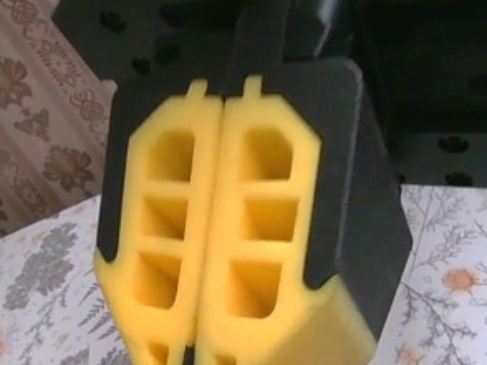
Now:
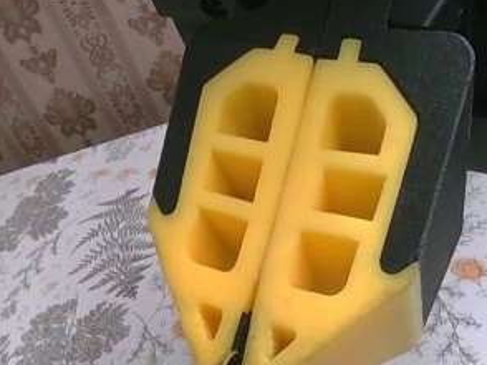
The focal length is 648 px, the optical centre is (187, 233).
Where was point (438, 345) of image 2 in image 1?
[436, 358]
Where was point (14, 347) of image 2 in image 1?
out of view
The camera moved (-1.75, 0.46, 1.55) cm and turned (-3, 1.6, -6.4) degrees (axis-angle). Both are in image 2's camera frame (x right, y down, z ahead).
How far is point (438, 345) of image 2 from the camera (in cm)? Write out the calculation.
Same point in image 1: (436, 358)
Lens distortion: small
Without the rotation = (436, 358) rotated by (3, -1.6, 6.4) degrees = (400, 347)
Parallax in x = 400 - 438 = -38 px
Pixels from centre = 400 - 187 = 213 px
Depth = (focal length * move right - pixels from centre * move ahead) / parallax = (648 * (-1.75) - 213 * 1.55) / (-38) = (-1134 - 330.15) / (-38) = -1464.15 / (-38) = 38.5 cm
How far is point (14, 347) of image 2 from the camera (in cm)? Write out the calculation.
Same point in image 1: out of view, so can't triangulate
Depth: about 54.5 cm
